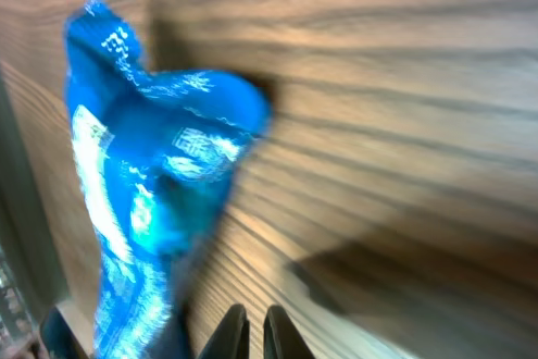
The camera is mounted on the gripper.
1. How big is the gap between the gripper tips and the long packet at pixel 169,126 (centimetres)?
Estimated at 5.7 cm.
